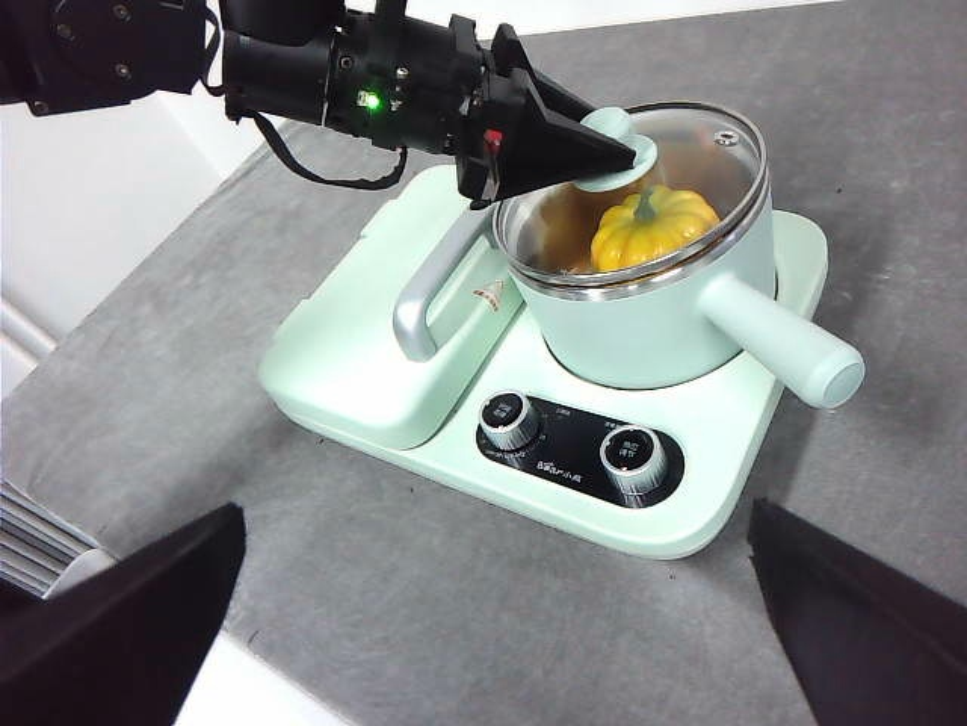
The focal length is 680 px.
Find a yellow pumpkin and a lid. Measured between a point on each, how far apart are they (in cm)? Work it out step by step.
Yellow pumpkin: pixel (659, 220), depth ≈ 41.7 cm
Lid: pixel (710, 150), depth ≈ 39.4 cm
Gap in the image plane ≈ 4.3 cm
Depth gap = 41.7 − 39.4 = 2.3 cm
Distance = √(gap in the image plane² + depth gap²) = √(4.3² + 2.3²) = 4.9 cm
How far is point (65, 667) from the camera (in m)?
0.079
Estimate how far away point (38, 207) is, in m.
1.339
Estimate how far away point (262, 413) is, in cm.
61.0
